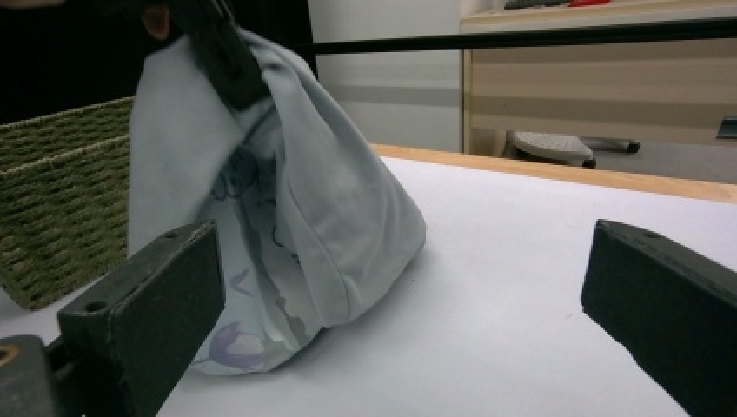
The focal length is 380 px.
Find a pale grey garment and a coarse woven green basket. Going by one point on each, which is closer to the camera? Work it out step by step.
Pale grey garment: at (272, 169), depth: about 22.2 cm
Coarse woven green basket: at (65, 155), depth: about 32.7 cm
Comparison: 22.2 < 32.7
Closer to the camera: pale grey garment
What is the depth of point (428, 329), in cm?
26.2
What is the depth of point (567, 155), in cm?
172.7
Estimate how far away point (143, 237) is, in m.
0.205
